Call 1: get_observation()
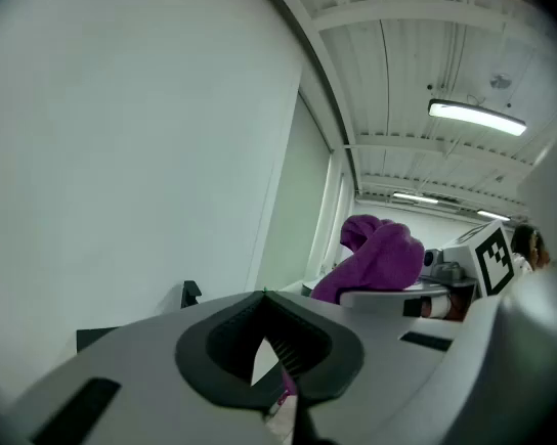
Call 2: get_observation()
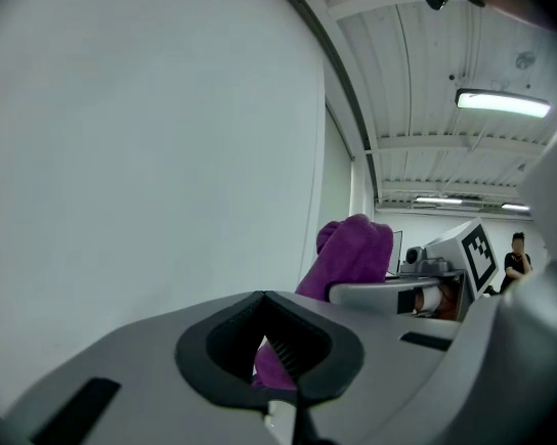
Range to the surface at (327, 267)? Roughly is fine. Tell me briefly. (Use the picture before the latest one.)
10 feet from the camera.
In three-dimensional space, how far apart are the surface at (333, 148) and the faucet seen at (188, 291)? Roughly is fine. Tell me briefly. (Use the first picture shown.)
Around 9 feet.
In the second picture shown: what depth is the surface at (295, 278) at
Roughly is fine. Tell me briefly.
It's about 2 feet away.
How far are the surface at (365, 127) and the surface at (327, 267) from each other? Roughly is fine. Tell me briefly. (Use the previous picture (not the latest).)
Best guess: 9 feet.
